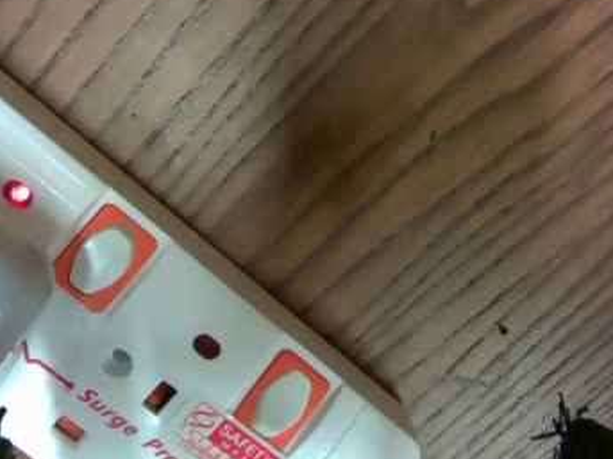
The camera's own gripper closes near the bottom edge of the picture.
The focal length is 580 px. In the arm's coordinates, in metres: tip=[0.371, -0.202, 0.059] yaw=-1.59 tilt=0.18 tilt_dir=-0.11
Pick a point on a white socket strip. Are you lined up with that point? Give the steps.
White socket strip: at (190, 408)
Going straight down, the gripper lands at: (276, 330)
Error right in the image ≈ -0.021 m
Error up in the image ≈ -0.018 m
Image right, in the arm's axes = (cos(yaw), sin(yaw)) = (cos(-1.59), sin(-1.59)) = (-0.019, -1.000)
Image up, in the arm's axes = (-sin(yaw), cos(yaw)) = (1.000, -0.019)
Move = error right * image right + error up * image up = -0.021 * (-0.019, -1.000) + (-0.018) * (1.000, -0.019) = (-0.018, 0.021) m
Goal = tip + move = (0.371, -0.202) + (-0.018, 0.021) = (0.353, -0.181) m
Length of the move = sqrt((-0.018)^2 + 0.021^2) = 0.028 m
Lined up (within 0.02 m)? 0.028 >= 0.02, so no
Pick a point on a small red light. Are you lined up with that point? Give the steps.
Small red light: at (16, 191)
Going straight down, the gripper lands at: (276, 330)
Error right in the image ≈ -0.058 m
Error up in the image ≈ 0.034 m
Image right, in the arm's axes = (cos(yaw), sin(yaw)) = (cos(-1.59), sin(-1.59)) = (-0.019, -1.000)
Image up, in the arm's axes = (-sin(yaw), cos(yaw)) = (1.000, -0.019)
Move = error right * image right + error up * image up = -0.058 * (-0.019, -1.000) + 0.034 * (1.000, -0.019) = (0.035, 0.057) m
Goal = tip + move = (0.371, -0.202) + (0.035, 0.057) = (0.406, -0.145) m
Length of the move = sqrt(0.035^2 + 0.057^2) = 0.067 m
Lined up (within 0.02 m)? 0.067 >= 0.02, so no
